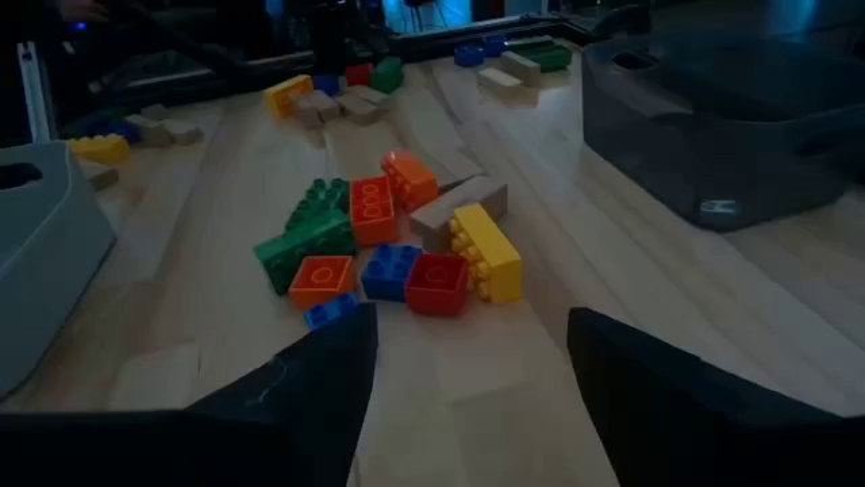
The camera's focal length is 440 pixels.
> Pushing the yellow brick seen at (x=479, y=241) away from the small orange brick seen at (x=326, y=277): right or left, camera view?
right
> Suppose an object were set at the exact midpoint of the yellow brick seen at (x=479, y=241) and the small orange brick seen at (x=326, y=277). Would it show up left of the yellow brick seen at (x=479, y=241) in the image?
yes
